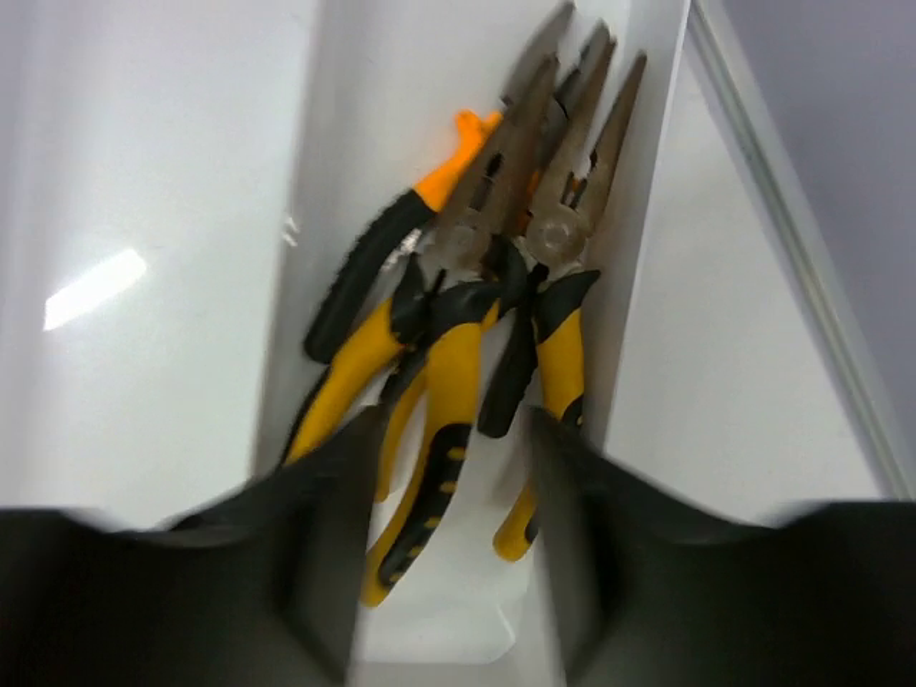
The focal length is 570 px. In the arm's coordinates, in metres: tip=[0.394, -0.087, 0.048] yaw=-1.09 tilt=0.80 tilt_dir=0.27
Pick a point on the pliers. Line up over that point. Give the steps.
Pliers: at (411, 211)
Where the gripper would land: (449, 416)
Offset right in the image ≈ -0.007 m
Offset up in the image ≈ 0.059 m
Image right, in the arm's axes = (cos(yaw), sin(yaw)) = (cos(-1.09), sin(-1.09)) = (0.462, -0.887)
Image up, in the arm's axes = (-sin(yaw), cos(yaw)) = (0.887, 0.462)
Move = offset right × image right + offset up × image up = -0.007 × (0.462, -0.887) + 0.059 × (0.887, 0.462) = (0.049, 0.033) m
Target = tip + move = (0.394, -0.087) + (0.049, 0.033) = (0.443, -0.054) m
Distance to move = √(0.049² + 0.033²) = 0.059 m
Lined up before moving (within 0.02 m)? 0.059 ≥ 0.02, so no
